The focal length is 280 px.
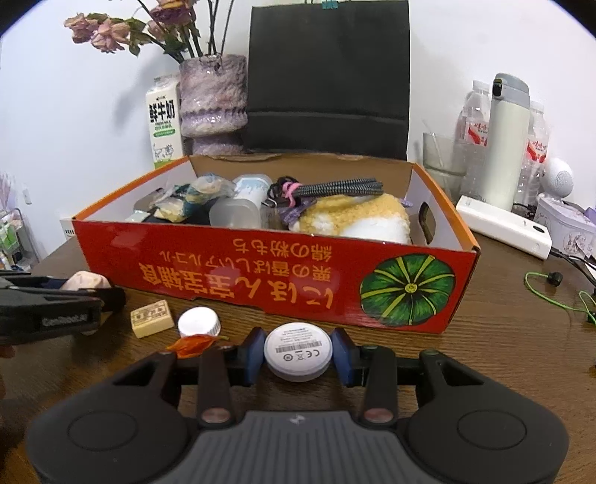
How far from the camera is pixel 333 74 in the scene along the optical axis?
332 mm

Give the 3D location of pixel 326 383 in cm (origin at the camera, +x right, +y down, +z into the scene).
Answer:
(1.6, 6.6, 14.8)

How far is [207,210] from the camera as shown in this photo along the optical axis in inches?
7.88

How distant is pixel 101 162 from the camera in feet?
2.130

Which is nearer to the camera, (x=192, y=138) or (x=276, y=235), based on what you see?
(x=276, y=235)

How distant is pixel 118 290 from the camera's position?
0.624ft

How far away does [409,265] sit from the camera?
147 millimetres

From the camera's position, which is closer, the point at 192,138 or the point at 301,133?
the point at 301,133

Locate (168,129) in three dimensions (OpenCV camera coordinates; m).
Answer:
(-0.254, -0.271, 0.448)

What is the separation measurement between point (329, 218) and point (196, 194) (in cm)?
11.5

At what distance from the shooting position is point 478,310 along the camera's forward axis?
19.5 centimetres

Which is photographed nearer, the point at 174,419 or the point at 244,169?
the point at 174,419

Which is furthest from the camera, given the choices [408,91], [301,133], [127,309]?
[301,133]

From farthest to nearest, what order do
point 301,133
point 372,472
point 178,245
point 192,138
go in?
point 192,138 > point 301,133 > point 178,245 > point 372,472

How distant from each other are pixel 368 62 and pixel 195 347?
1.336 feet

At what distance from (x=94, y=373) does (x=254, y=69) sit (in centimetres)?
44.6

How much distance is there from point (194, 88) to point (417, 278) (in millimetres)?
446

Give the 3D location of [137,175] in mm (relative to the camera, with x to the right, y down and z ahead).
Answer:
(-445, -257, 642)

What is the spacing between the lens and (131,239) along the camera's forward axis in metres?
0.180

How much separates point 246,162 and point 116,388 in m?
0.355

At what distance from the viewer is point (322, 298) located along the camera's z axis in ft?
0.574

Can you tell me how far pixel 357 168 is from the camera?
0.334m

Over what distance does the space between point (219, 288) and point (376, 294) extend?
4.18 inches
